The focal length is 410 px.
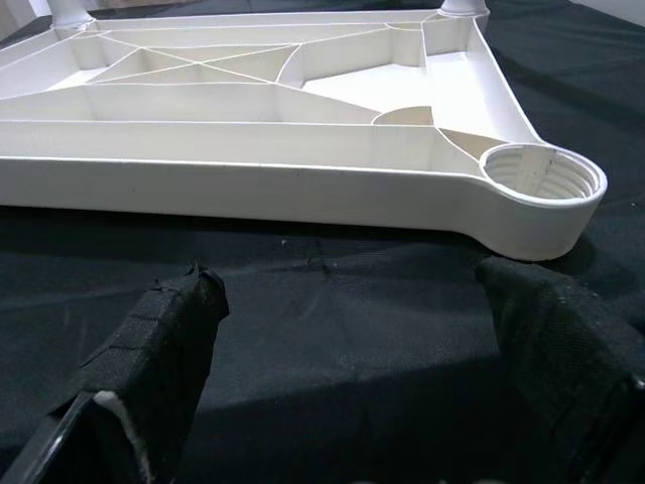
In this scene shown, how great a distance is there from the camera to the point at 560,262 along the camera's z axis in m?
0.203

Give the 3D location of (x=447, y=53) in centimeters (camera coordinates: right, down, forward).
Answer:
(12.9, -20.6, 45.3)

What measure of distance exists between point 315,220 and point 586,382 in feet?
0.575

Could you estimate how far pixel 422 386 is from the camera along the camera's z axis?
15.9 cm

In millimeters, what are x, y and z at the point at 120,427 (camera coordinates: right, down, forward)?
(-30, 26, 60)

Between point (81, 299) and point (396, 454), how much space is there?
16.0 centimetres

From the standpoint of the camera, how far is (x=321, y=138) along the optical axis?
0.852 feet

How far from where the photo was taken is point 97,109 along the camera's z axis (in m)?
0.362

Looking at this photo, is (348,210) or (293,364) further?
(348,210)

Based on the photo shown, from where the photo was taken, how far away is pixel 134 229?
24.2 cm

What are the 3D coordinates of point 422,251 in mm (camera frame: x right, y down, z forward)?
(47, 4, 211)

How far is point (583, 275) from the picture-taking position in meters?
0.194

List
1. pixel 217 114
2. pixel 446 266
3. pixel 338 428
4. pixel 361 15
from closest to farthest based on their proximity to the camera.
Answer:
pixel 338 428 < pixel 446 266 < pixel 217 114 < pixel 361 15

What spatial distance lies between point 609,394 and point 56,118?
0.417 meters

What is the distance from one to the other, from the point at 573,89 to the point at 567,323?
0.375 metres

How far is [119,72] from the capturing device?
0.394 metres

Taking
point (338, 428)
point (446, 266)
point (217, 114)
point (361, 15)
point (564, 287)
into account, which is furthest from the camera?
point (361, 15)

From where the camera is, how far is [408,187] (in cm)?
21.0

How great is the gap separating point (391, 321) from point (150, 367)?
0.126 metres

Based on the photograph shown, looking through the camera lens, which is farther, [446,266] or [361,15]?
[361,15]

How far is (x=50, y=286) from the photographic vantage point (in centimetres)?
20.9

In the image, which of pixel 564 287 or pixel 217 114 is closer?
pixel 564 287

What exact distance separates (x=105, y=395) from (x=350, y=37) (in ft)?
1.407
